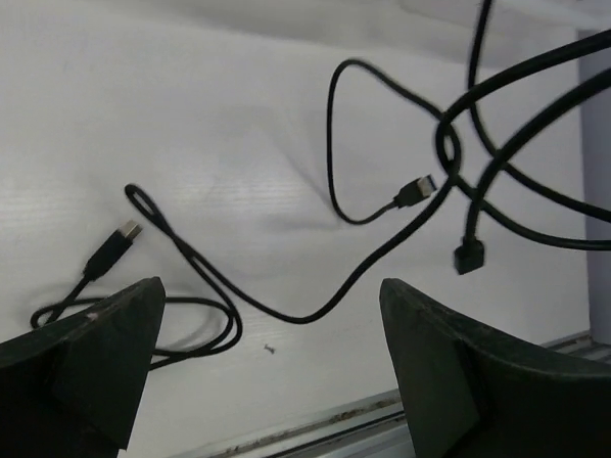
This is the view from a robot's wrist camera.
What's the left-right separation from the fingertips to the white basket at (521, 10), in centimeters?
22.6cm right

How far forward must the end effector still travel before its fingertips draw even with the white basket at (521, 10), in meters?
0.318m

